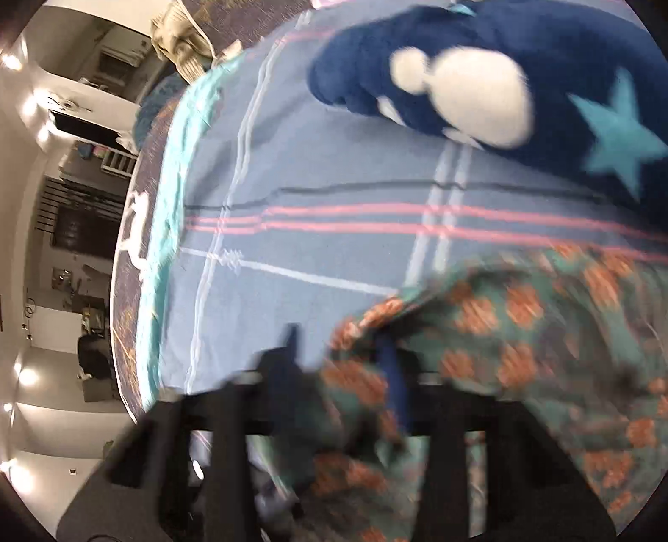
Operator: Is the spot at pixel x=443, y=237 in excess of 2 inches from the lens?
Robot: yes
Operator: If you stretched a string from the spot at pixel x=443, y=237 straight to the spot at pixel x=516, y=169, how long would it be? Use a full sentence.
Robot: The distance of the spot at pixel x=443, y=237 from the spot at pixel x=516, y=169 is about 69 millimetres.
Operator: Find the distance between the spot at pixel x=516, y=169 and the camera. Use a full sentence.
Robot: From where the picture was taken, the spot at pixel x=516, y=169 is about 123 millimetres away.
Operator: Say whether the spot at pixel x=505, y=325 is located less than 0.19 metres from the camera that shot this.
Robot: yes
